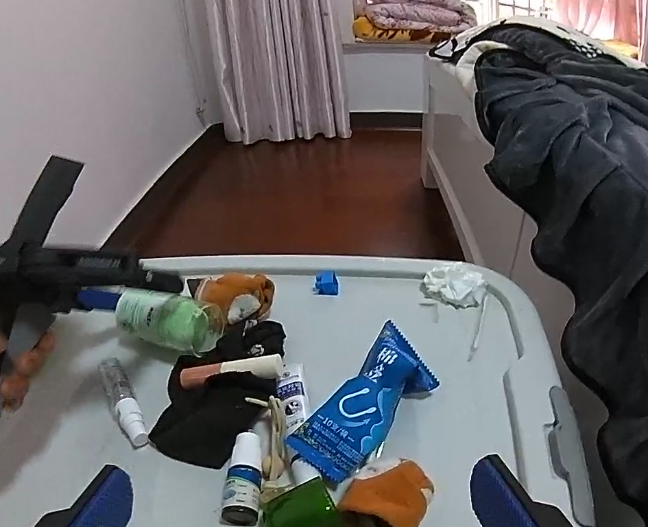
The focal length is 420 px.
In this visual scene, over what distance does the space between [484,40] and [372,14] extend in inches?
44.44

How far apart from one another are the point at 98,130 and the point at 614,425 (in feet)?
4.25

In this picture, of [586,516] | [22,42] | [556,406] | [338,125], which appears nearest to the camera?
[586,516]

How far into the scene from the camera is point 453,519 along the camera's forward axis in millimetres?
217

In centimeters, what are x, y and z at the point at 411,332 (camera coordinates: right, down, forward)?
(7.5, 5.8, 35.5)

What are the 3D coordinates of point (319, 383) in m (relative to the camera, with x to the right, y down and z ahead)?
(-0.003, 0.093, 0.318)

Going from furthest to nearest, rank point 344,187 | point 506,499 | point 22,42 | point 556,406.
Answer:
point 344,187 → point 22,42 → point 556,406 → point 506,499

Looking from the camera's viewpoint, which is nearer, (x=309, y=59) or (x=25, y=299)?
(x=25, y=299)

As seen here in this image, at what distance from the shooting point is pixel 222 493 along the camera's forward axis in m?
0.24

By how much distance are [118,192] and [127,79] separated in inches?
15.57

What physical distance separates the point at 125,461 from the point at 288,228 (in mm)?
1064

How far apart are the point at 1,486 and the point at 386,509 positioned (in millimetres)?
310

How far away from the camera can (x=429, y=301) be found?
15.05 inches

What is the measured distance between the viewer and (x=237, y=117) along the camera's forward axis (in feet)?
6.07

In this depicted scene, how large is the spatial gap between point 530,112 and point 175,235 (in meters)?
1.15

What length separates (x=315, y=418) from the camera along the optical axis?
0.26 metres

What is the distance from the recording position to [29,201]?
241 millimetres

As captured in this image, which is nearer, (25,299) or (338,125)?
(25,299)

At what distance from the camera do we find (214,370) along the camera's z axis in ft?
0.99

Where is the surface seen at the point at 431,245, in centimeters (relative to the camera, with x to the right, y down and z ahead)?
(30.3, -5.8, 116.9)

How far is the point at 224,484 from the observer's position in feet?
0.82

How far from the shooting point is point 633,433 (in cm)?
21.7

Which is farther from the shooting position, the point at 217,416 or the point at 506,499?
the point at 217,416
